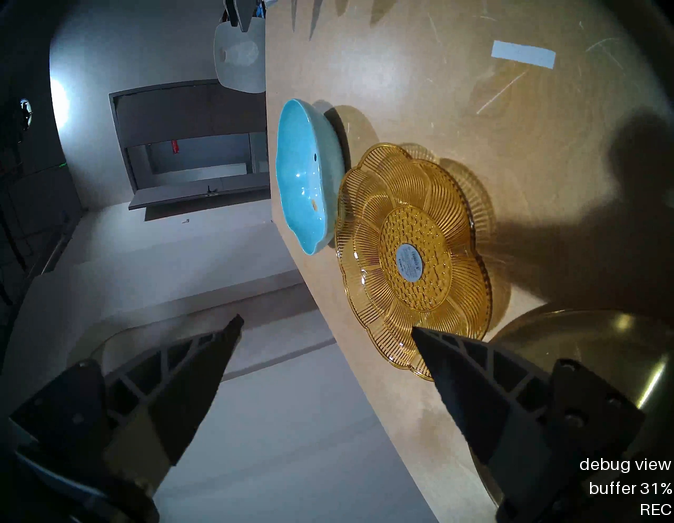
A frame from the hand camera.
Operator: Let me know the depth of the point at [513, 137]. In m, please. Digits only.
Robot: 0.143
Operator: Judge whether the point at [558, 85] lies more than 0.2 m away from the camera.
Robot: no
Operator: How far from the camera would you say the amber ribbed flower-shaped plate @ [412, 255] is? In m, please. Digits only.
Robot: 0.253
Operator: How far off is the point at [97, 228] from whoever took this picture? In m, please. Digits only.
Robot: 2.938
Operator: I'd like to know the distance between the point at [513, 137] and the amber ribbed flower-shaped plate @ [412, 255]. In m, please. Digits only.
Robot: 0.136
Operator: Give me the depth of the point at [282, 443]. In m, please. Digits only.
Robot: 1.164
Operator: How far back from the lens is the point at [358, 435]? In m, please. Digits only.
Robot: 1.367
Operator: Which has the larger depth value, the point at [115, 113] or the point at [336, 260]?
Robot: point at [115, 113]
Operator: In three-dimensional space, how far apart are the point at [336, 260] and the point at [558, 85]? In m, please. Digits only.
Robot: 0.370
